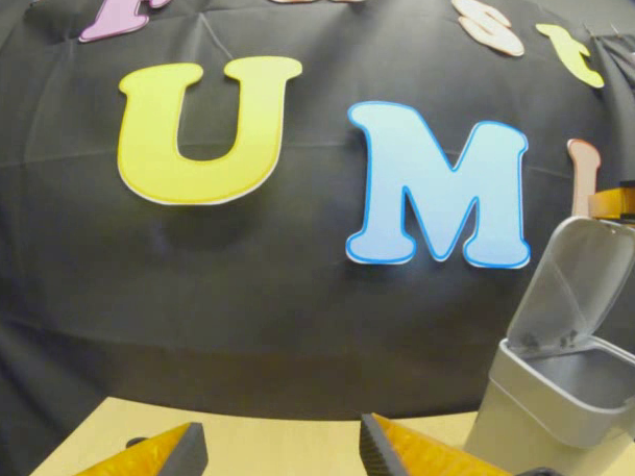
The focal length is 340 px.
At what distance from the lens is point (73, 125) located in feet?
1.71

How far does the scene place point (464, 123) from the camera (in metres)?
0.58

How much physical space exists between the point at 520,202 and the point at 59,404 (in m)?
1.14

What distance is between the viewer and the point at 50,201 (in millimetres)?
517

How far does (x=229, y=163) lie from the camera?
21.25 inches

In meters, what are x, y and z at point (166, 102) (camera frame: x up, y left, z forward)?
(0.296, 0.267, 0.529)

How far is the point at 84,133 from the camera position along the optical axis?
1.711 ft

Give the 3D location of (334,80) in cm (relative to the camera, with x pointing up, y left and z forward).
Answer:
(33.3, -3.9, 55.9)

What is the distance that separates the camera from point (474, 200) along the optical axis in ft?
1.86

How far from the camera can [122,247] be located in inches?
20.88

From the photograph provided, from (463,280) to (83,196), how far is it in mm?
725

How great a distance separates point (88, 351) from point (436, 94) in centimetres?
91.7

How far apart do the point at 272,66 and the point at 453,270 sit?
530 mm

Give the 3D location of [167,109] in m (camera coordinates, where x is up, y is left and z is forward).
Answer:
(0.278, 0.264, 0.529)

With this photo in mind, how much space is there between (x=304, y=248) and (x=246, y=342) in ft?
0.70

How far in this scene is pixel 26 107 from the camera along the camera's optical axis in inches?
20.13

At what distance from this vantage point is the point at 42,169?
51.5 cm

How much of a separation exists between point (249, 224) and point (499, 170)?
1.594ft
